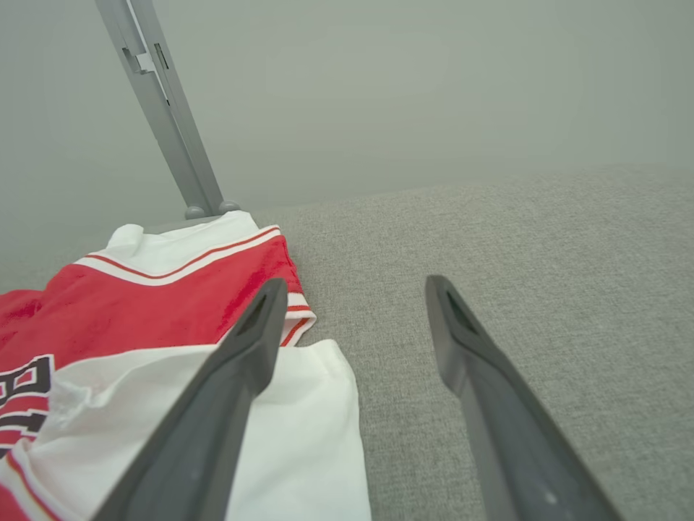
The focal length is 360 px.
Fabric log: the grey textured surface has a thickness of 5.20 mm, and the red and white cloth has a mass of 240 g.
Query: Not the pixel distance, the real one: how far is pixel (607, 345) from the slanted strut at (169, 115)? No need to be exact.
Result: It comes to 63 centimeters.
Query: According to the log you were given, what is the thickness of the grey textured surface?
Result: The grey textured surface is 5.20 mm thick.
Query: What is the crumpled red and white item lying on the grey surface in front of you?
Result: A piece of clothing
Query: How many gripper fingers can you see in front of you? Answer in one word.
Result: Two
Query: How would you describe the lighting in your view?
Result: Soft, even and diffuse
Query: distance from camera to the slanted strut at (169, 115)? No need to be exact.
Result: Roughly 56 centimeters from the viewpoint.
